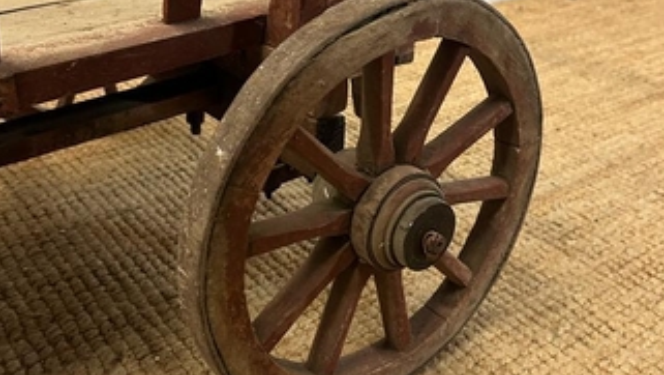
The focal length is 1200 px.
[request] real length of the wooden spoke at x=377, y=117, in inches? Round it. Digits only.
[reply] 4
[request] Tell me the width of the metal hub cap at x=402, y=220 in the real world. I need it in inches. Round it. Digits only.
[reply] 4
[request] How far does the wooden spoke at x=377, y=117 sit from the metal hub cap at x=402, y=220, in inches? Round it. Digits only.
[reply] 4
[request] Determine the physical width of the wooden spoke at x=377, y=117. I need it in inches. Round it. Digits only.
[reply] 1
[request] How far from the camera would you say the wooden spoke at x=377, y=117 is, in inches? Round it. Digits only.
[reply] 42
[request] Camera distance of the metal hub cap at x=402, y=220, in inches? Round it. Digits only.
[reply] 42
